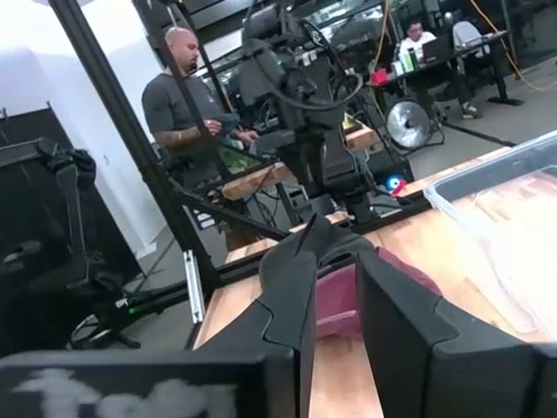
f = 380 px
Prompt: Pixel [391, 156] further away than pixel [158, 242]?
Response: No

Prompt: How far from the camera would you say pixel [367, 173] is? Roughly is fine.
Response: Approx. 0.8 m

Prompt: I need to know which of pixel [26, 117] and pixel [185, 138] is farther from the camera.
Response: Pixel [26, 117]

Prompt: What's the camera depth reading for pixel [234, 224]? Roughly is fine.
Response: Approx. 0.8 m

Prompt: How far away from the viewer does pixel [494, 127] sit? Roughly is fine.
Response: Approx. 3.6 m

